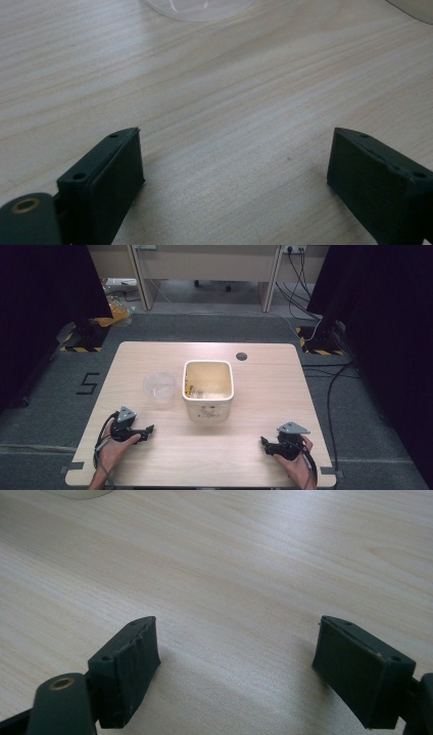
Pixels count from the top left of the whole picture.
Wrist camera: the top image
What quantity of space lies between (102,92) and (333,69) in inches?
4.87

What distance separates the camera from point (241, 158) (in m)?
0.11

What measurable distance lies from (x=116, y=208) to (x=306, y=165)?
7.8 centimetres

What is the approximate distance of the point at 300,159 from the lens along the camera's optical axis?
108 mm

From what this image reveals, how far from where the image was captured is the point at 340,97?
12.5 centimetres

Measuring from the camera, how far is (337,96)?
0.13 metres

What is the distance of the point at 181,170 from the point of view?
0.10m

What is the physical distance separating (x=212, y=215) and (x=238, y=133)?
0.125ft

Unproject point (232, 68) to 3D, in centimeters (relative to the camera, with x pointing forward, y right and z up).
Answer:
(13.4, 0.9, 2.9)

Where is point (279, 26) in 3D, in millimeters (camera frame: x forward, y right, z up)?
(151, 39, 59)

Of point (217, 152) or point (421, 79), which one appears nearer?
point (217, 152)

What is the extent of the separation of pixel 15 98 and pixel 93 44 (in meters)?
0.05

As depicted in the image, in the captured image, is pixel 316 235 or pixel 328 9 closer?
pixel 316 235

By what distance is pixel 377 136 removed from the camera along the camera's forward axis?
0.12 m

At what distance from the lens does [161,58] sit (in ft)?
0.45

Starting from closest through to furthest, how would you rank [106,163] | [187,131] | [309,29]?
[106,163] → [187,131] → [309,29]

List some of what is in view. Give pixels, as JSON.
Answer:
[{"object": "clear cup", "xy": [197, 1]}]

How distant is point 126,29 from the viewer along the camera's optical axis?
0.483 ft
